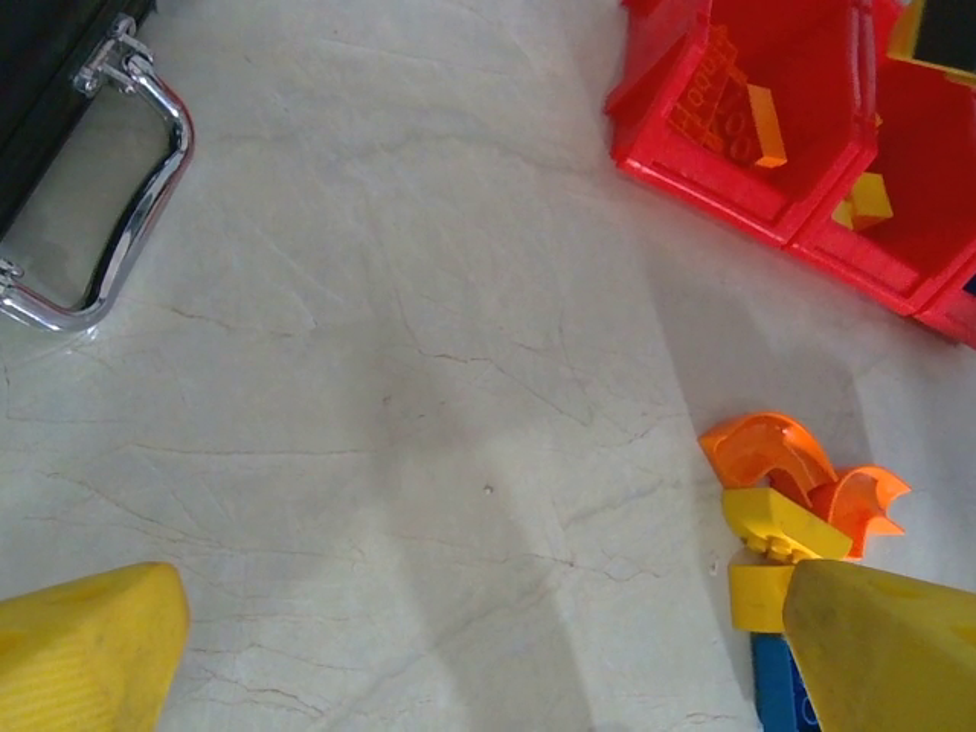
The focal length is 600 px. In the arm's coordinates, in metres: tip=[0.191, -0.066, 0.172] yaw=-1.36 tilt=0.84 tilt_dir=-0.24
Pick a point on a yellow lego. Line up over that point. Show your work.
Yellow lego: pixel (773, 525)
Where the gripper would land: (300, 564)
Offset right in the picture ≈ 0.224 m
Offset up in the picture ≈ 0.014 m
Picture right, in the arm's axes = (cos(yaw), sin(yaw)) = (cos(-1.36), sin(-1.36)) = (0.209, -0.978)
Picture up, in the arm's axes = (-sin(yaw), cos(yaw)) = (0.978, 0.209)
Move = offset right · picture right + offset up · picture up = 0.224 · (0.209, -0.978) + 0.014 · (0.978, 0.209) = (0.061, -0.216) m
Target = tip + move = (0.191, -0.066) + (0.061, -0.216) = (0.252, -0.282) m
Distance to move = √(0.061² + (-0.216)²) = 0.224 m
Already lined up (within 0.02 m)? 0.224 ≥ 0.02, so no
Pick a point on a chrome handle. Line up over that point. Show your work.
Chrome handle: pixel (119, 61)
Where the gripper would land: (300, 564)
Offset right in the picture ≈ -0.083 m
Offset up in the picture ≈ 0.175 m
Picture right, in the arm's axes = (cos(yaw), sin(yaw)) = (cos(-1.36), sin(-1.36)) = (0.209, -0.978)
Picture up, in the arm's axes = (-sin(yaw), cos(yaw)) = (0.978, 0.209)
Move = offset right · picture right + offset up · picture up = -0.083 · (0.209, -0.978) + 0.175 · (0.978, 0.209) = (0.154, 0.118) m
Target = tip + move = (0.191, -0.066) + (0.154, 0.118) = (0.345, 0.052) m
Distance to move = √(0.154² + 0.118²) = 0.194 m
Already lined up (within 0.02 m)? 0.194 ≥ 0.02, so no
